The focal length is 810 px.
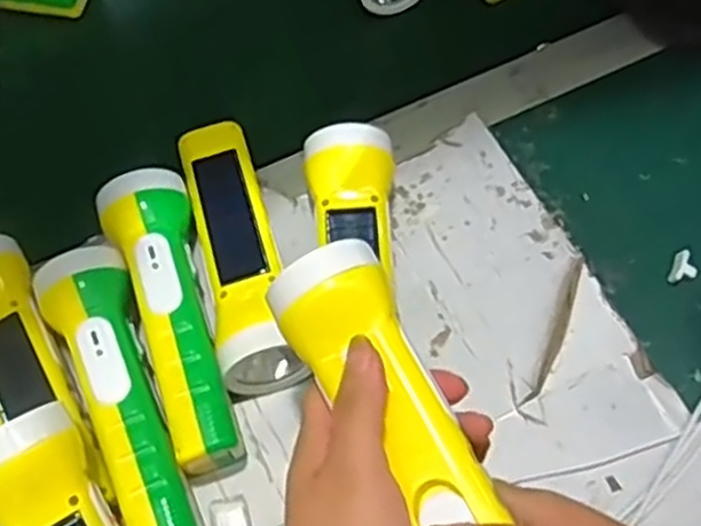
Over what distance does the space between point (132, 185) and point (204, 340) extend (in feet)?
0.35

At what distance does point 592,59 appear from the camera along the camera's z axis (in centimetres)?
54.7

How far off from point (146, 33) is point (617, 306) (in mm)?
434

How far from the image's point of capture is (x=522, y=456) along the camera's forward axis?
0.43 m

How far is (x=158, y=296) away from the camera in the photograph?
0.43 meters

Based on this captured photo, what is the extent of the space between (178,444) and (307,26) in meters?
0.40

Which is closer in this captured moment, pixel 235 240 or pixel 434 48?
pixel 235 240

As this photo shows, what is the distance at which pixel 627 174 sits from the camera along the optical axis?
509 millimetres

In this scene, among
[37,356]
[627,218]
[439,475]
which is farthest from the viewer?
[627,218]

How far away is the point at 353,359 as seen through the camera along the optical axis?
0.33 metres

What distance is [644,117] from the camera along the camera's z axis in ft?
1.75

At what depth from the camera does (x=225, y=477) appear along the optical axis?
1.439 feet

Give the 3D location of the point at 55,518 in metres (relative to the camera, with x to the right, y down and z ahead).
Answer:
(-0.133, 0.114, 0.369)

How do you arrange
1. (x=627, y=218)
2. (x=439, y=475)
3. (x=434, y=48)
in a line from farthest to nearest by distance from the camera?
(x=434, y=48), (x=627, y=218), (x=439, y=475)

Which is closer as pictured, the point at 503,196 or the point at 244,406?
the point at 244,406

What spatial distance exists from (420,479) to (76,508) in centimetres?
16.2

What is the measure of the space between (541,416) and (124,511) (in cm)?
21.9

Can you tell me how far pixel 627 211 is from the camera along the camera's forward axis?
0.49m

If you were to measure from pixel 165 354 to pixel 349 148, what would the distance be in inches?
6.05

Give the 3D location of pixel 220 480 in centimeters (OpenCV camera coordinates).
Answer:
(-6.9, 11.5, 43.7)

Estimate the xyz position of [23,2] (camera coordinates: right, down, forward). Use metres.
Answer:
(-0.242, -0.192, 0.583)

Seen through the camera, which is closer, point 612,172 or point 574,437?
point 574,437

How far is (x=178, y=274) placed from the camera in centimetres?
44.1
